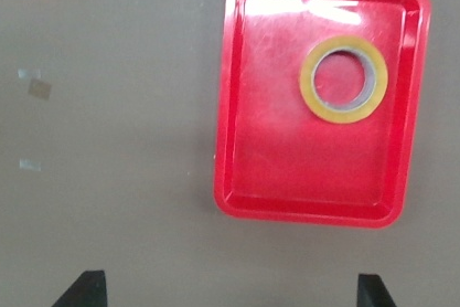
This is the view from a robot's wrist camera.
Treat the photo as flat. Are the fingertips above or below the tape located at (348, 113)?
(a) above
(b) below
b
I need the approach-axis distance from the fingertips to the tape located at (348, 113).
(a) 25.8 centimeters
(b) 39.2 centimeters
b
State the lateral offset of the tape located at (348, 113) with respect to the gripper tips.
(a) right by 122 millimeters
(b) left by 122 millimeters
a
